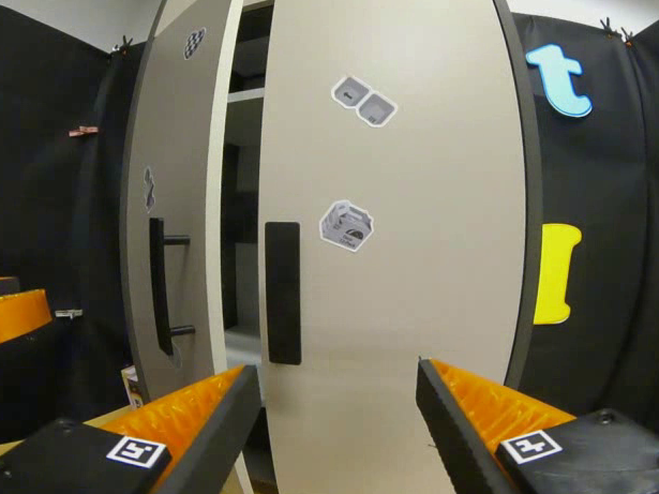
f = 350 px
Q1. What's the camera's distance to the surface at 73,62 (cm)? Just the number.
A1. 80.5

Q2. Out of the surface at 454,218 and the surface at 65,89, which one is the farther away?
A2. surface at 65,89

Q3. Could you estimate how far the surface at 69,298 is from the camera (cm)? Just the number.
A3. 92.2

Q4. From the camera, how far is the surface at 595,43 (cm)? Just the number.
A4. 64.6

Q5. What is the distance between the camera and the surface at 483,118 (cm)? Just the number.
A5. 26.1

Q6. Is the surface at 563,420 more than 20cm from where the picture was taken? Answer yes or no.
A6. No

Q7. Give me the direct distance from the surface at 73,62 to the surface at 595,43. [cm] Just the number.
A7. 180.4

